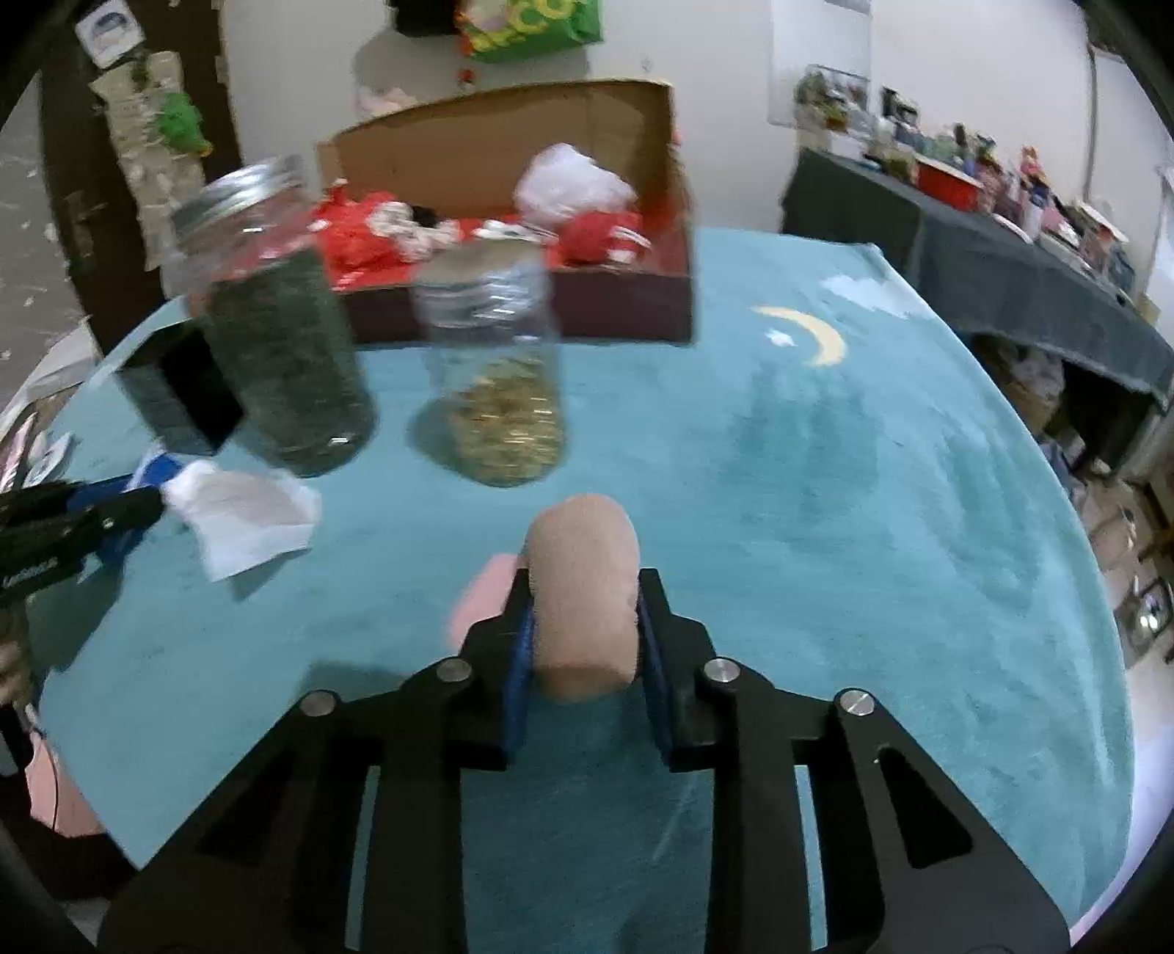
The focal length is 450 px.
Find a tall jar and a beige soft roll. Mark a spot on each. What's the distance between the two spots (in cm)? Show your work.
Tall jar: at (483, 296), depth ≈ 11.4 cm
Beige soft roll: at (580, 544), depth ≈ 11.2 cm
Gap in the image plane ≈ 7.0 cm
Depth gap = 11.4 − 11.2 = 0.2 cm
Straight-line distance = √(gap in the image plane² + depth gap²) = √(7.0² + 0.2²) = 7.0 cm
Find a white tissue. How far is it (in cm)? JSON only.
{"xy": [246, 518], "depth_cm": 13.1}
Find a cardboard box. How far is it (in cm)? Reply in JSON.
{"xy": [458, 157], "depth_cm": 36.3}
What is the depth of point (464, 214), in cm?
41.0
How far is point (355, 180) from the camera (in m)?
0.378
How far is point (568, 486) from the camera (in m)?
0.160
